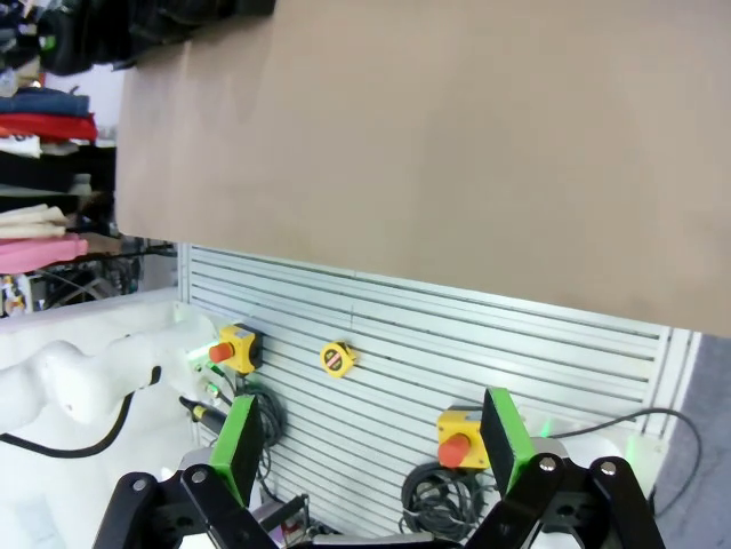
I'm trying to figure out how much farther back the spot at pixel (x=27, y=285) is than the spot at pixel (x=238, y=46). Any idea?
Around 151.5 centimetres.

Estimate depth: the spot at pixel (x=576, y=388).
Around 50.9 centimetres.

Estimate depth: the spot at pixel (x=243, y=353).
Around 78.8 centimetres.

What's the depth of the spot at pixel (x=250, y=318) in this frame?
Around 83.9 centimetres.

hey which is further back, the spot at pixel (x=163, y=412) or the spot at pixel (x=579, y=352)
The spot at pixel (x=163, y=412).

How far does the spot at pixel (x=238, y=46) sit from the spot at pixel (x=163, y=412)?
Around 192.7 centimetres.

